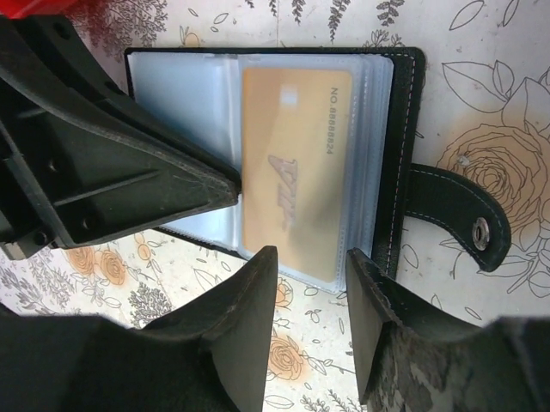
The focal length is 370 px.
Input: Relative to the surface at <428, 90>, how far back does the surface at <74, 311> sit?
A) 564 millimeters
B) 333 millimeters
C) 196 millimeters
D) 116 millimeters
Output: C
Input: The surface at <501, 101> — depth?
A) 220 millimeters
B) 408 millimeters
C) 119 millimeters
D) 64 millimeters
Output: C
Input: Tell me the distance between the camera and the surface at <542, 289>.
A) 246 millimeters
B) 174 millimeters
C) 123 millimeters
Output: C
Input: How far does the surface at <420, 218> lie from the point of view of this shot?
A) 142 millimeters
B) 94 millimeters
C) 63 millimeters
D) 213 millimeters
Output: A
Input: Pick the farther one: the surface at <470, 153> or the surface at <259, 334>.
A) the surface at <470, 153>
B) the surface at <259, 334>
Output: A
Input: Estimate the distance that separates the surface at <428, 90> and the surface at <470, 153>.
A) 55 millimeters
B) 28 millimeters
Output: B
